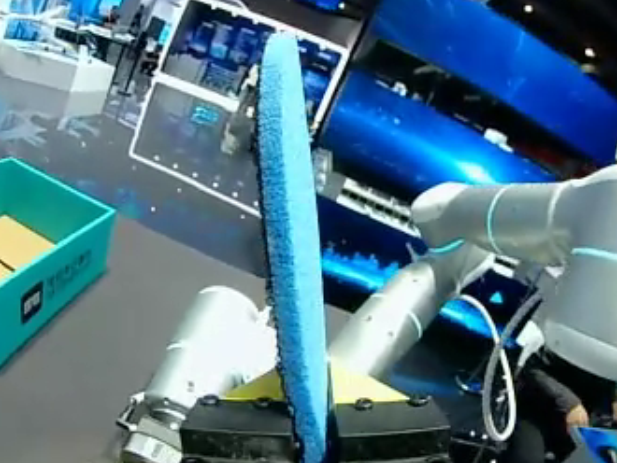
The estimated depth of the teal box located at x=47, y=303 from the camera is 0.52 metres.
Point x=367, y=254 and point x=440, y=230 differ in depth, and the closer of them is point x=440, y=230.
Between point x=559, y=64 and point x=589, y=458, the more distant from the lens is point x=559, y=64.
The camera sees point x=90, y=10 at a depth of 4.98 metres.
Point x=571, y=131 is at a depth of 2.01 metres.
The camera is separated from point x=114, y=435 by 0.43 metres.
